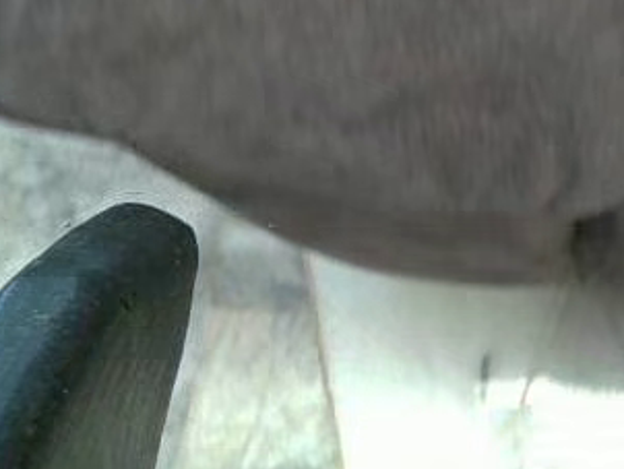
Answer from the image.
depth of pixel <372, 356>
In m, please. around 0.684m
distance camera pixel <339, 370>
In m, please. around 0.687m
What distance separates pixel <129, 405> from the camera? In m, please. around 0.082m
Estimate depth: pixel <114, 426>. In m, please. around 0.078m
